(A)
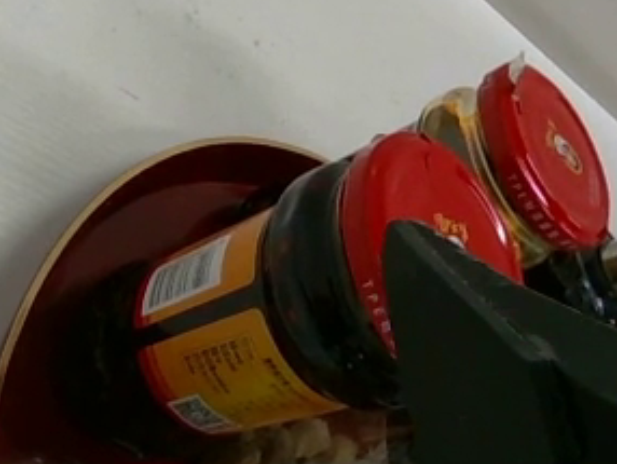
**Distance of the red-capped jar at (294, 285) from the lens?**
206 mm

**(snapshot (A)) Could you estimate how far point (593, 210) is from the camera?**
289 mm

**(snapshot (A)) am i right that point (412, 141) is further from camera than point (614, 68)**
no

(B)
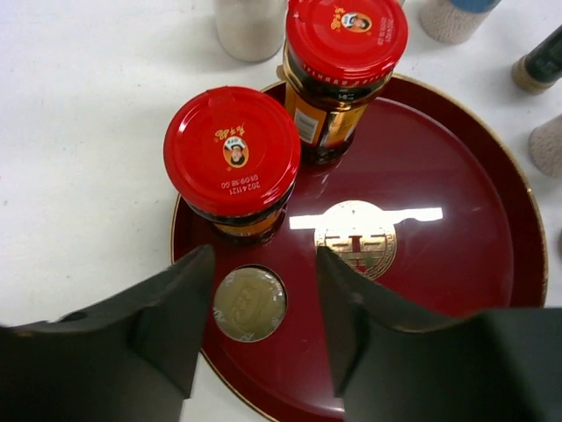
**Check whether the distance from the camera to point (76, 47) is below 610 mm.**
yes

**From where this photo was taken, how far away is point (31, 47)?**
323 mm

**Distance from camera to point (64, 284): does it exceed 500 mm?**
no

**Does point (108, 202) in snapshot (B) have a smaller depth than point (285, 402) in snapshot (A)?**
no

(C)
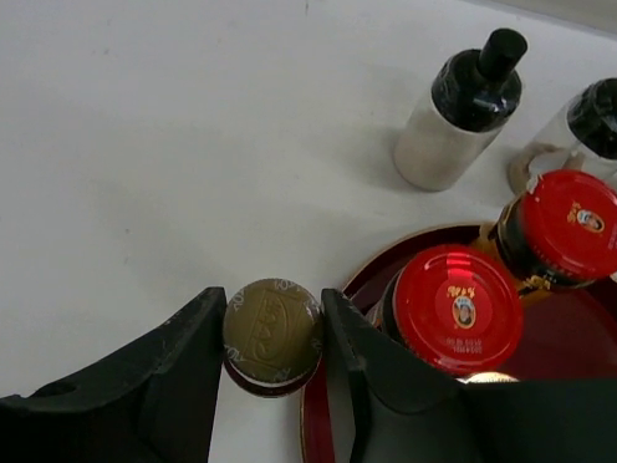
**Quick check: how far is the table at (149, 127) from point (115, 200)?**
73 mm

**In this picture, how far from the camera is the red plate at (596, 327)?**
399 mm

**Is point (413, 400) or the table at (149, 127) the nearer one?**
point (413, 400)

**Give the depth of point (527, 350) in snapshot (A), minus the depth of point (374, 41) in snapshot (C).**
-397 mm

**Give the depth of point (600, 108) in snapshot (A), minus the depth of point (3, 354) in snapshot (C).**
456 mm

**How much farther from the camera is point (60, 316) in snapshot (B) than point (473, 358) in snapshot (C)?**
41 mm

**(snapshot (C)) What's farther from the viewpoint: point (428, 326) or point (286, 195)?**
point (286, 195)

